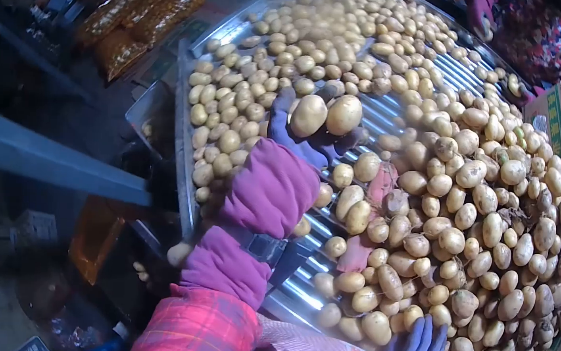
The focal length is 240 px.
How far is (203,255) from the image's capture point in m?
0.274

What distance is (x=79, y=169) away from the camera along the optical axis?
497mm

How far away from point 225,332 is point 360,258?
29.2 centimetres

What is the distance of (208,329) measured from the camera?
177 mm

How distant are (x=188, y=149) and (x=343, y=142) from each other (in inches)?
13.27

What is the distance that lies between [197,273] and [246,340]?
0.097 m

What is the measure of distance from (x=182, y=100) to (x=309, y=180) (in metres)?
0.401

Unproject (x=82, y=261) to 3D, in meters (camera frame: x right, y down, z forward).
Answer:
(-0.827, 0.330, 0.714)

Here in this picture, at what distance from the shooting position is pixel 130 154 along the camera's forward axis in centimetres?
130.3

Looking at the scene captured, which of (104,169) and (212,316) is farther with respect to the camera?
(104,169)

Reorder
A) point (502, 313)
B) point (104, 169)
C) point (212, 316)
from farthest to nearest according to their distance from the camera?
point (104, 169) > point (502, 313) > point (212, 316)

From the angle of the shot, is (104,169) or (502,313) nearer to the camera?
(502,313)

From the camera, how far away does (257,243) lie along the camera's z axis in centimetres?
28.8

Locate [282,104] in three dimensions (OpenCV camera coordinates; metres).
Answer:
(0.003, -0.090, 0.302)

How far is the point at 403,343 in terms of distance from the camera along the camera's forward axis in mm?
304

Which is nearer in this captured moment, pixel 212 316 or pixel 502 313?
pixel 212 316

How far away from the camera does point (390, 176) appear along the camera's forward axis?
17.92 inches

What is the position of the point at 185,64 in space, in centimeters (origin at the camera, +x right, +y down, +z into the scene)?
(-26.0, -31.4, 59.1)

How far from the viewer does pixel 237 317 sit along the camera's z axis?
0.220m

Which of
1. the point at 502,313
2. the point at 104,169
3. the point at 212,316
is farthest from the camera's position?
the point at 104,169

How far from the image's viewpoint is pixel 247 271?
0.877 ft

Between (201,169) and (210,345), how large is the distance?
1.218ft

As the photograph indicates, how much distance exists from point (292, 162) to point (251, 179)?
2.10 inches
